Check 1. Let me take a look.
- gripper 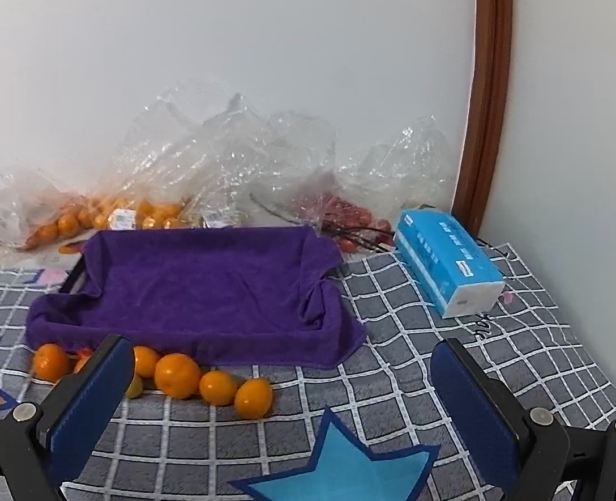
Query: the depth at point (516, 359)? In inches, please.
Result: 12.8 inches.
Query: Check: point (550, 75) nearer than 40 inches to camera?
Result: Yes.
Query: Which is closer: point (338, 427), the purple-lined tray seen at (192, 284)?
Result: Point (338, 427).
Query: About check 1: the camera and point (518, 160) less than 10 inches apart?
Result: No.
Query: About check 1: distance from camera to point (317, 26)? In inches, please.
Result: 19.2 inches.
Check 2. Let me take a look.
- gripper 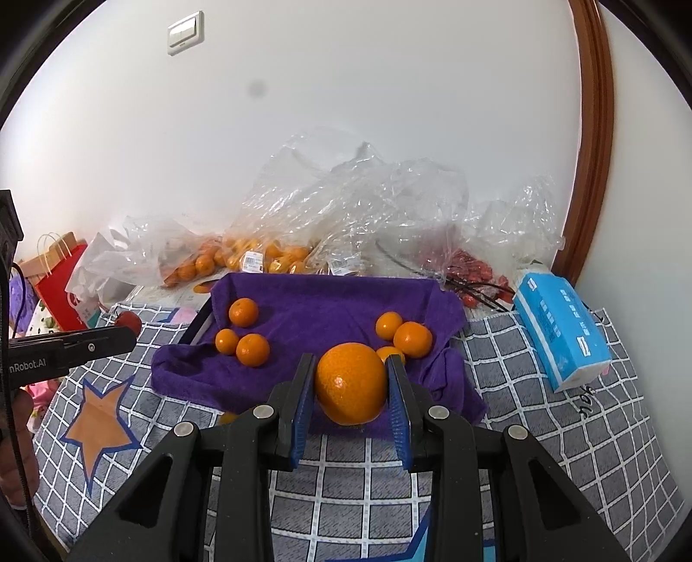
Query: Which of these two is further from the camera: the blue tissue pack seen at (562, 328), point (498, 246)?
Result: Point (498, 246).
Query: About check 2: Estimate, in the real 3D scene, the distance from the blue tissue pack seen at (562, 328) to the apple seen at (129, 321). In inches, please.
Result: 16.1 inches.
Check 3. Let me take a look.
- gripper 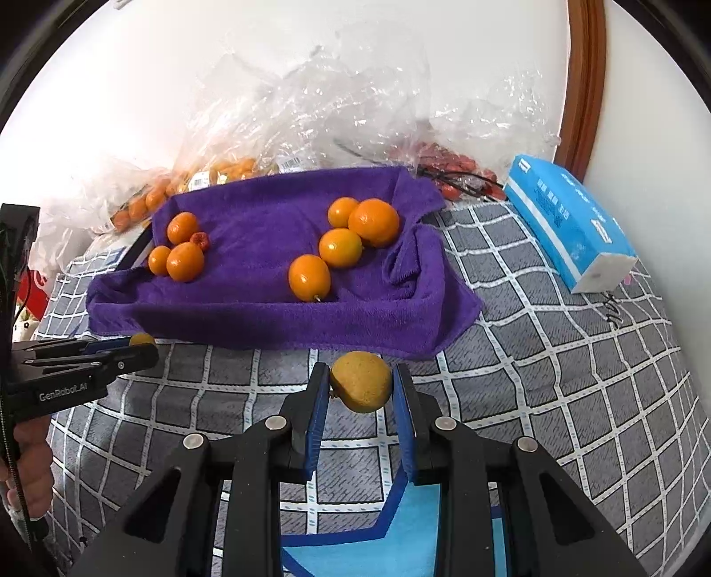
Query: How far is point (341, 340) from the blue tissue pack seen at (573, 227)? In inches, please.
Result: 8.4 inches.
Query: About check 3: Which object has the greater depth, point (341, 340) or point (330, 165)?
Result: Point (330, 165).
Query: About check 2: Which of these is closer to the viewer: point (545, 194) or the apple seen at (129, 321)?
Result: The apple seen at (129, 321).
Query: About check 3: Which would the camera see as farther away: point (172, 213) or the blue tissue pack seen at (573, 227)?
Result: Point (172, 213).
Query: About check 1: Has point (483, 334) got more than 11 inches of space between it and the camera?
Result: Yes.
